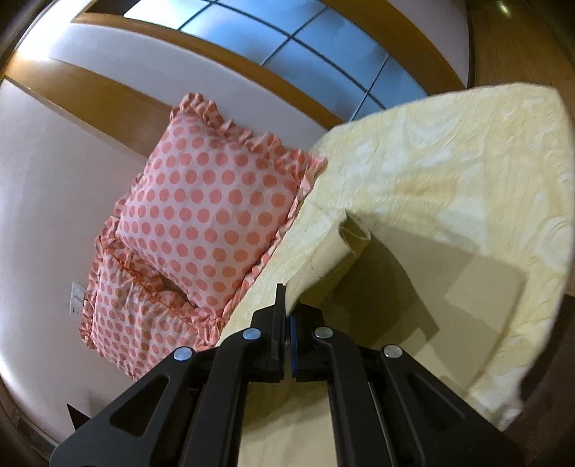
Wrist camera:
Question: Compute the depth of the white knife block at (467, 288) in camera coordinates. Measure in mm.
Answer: There isn't a white knife block in this view.

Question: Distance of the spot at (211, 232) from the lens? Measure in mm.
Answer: approx. 411 millimetres

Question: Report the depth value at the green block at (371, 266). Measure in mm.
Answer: I'd need a view that shows the green block, and this one doesn't.

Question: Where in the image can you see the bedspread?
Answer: (449, 162)

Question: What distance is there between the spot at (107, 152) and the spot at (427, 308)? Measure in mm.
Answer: approx. 780 millimetres

